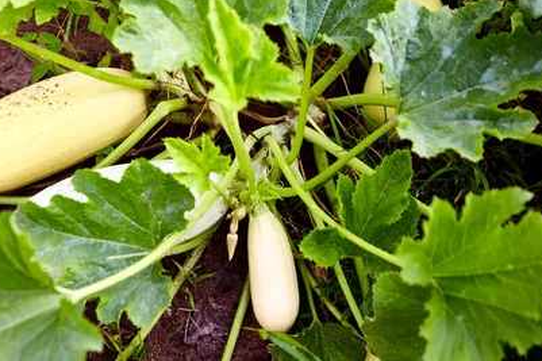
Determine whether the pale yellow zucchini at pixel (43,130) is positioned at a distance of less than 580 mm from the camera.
nope

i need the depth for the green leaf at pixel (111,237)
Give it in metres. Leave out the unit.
1.195

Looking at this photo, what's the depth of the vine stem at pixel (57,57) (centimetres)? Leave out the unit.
128.8

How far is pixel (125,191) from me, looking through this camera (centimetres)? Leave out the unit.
117.4

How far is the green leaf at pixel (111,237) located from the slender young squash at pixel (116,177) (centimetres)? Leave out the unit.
14.8

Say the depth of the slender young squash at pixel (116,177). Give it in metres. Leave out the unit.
1.330

